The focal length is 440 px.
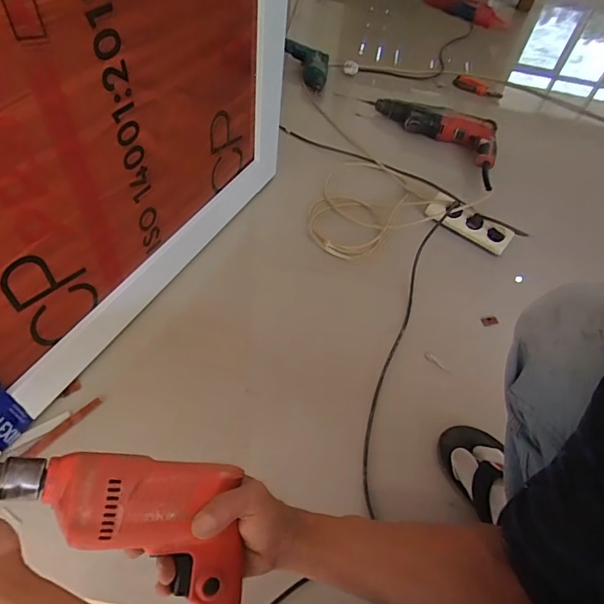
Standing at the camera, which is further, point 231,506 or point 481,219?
point 481,219

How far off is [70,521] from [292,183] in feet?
2.883

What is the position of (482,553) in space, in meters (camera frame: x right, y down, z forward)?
(0.160, 0.224, 0.392)

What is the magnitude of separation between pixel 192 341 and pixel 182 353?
0.031 m

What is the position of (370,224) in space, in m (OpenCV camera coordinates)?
(0.153, -0.173, 0.990)

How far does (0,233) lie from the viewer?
477 mm

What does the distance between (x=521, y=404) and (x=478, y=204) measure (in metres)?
0.680

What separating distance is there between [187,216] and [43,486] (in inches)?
21.85

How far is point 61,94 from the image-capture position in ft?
1.534

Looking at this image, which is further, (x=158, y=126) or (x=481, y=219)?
(x=481, y=219)

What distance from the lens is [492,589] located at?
377mm

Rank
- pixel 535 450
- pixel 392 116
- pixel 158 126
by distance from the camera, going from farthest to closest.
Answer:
pixel 392 116 → pixel 158 126 → pixel 535 450

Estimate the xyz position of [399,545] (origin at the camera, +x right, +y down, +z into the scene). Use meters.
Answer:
(0.090, 0.226, 0.410)

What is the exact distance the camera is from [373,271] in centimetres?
92.7

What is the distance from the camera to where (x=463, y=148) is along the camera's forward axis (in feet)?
4.089

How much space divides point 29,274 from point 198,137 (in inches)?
14.26

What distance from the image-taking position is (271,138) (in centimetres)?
100.9

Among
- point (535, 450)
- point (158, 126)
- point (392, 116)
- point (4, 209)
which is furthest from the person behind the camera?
point (392, 116)

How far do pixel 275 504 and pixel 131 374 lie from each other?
1.291 ft

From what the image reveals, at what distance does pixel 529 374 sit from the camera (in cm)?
38.2

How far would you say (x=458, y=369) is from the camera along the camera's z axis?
0.798 m

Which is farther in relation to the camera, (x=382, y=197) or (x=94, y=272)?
(x=382, y=197)

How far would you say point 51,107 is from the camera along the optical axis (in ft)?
1.522
